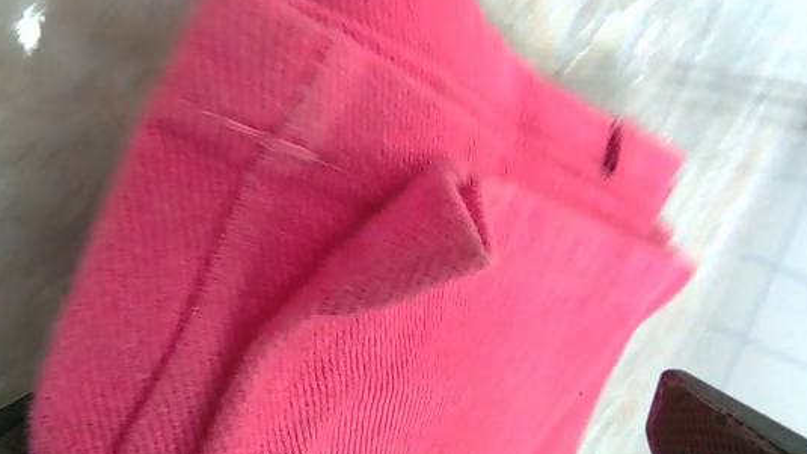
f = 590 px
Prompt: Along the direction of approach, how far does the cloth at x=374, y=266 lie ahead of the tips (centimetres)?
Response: 1.2 centimetres

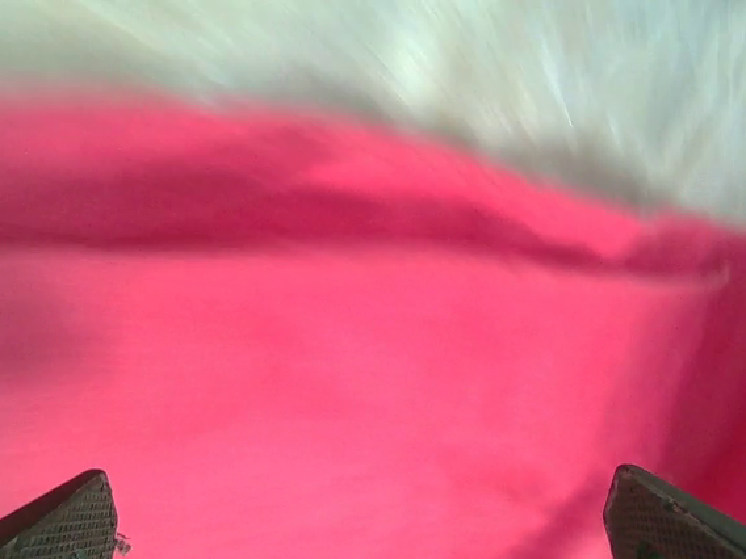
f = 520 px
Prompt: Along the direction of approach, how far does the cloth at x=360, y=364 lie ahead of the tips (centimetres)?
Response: 8.9 centimetres

